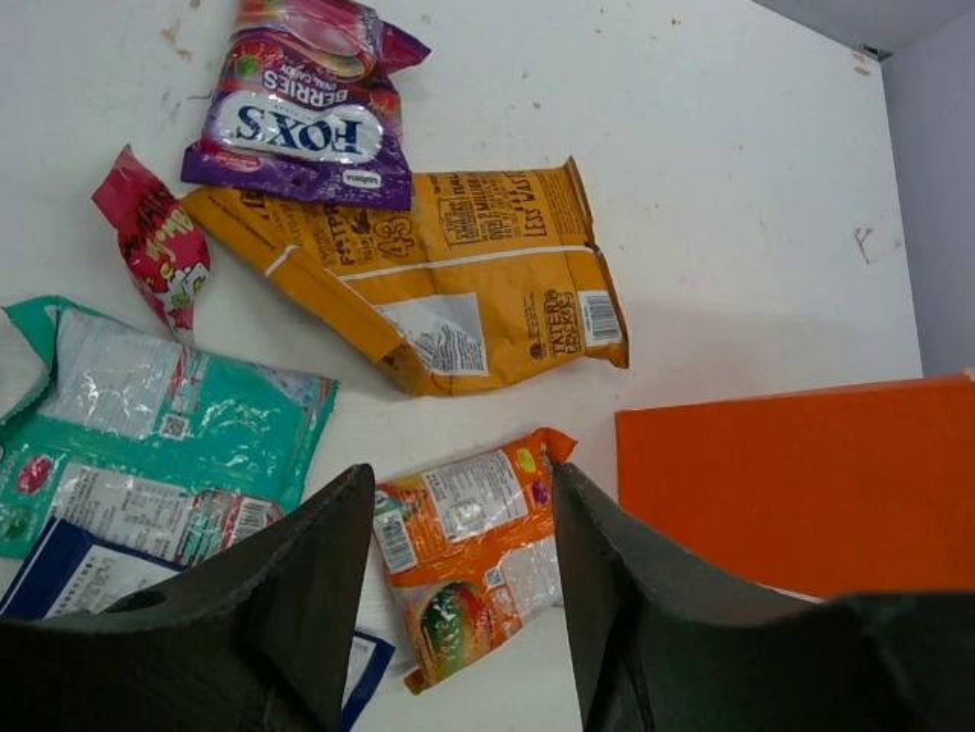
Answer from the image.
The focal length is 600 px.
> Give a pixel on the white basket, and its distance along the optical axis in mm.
No white basket in this image
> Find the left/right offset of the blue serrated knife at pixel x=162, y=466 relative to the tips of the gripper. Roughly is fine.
Not in frame
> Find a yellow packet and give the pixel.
x=457, y=275
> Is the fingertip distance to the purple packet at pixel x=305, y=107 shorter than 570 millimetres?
Yes
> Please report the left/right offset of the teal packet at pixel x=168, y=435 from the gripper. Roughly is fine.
162 millimetres to the left
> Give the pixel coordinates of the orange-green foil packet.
x=465, y=557
